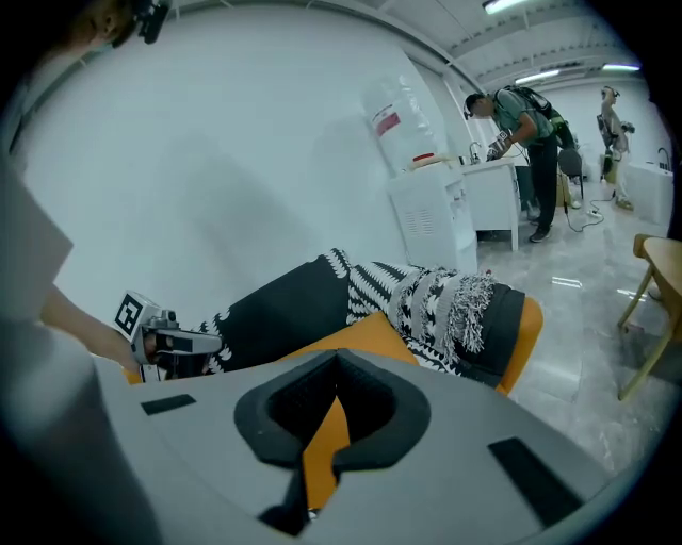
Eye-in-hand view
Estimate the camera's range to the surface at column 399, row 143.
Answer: about 0.591 m
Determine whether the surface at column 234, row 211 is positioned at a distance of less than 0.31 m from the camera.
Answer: no
